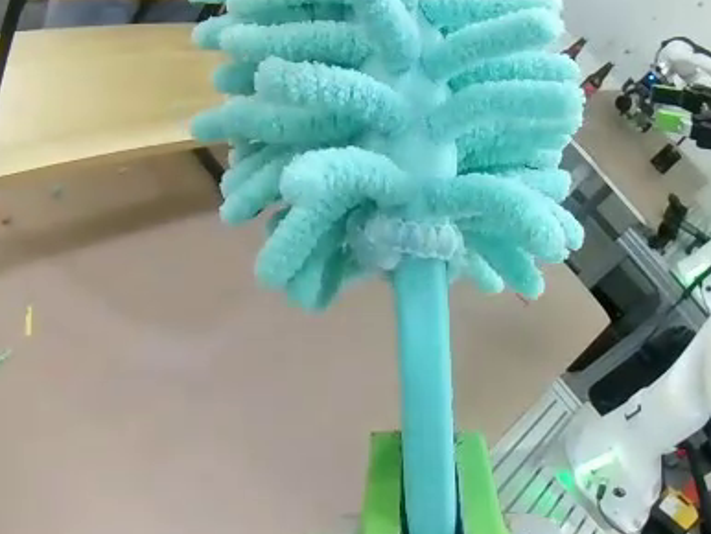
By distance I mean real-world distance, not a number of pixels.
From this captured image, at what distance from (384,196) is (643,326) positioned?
2.19 metres

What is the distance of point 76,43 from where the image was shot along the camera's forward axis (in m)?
0.65

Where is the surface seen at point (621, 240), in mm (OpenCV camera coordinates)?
(873, -95, 2083)

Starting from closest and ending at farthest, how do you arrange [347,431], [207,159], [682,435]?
[347,431] < [207,159] < [682,435]

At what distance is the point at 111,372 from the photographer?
0.62m

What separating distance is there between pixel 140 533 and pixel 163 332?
0.22 m

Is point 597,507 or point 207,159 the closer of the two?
point 207,159

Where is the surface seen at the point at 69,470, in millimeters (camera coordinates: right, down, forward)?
(-256, 174, 535)

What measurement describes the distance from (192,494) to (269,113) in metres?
0.54

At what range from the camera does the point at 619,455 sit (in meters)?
1.03

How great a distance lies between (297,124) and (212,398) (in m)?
0.59

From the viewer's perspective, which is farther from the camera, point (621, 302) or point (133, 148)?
point (621, 302)

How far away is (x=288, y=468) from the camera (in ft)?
2.16

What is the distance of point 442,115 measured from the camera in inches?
4.42

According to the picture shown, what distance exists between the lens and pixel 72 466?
54.0 centimetres

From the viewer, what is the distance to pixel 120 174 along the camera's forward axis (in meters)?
0.79

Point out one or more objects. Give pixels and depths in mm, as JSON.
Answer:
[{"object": "duster", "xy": [384, 70], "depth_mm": 112}]

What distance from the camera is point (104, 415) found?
0.59m
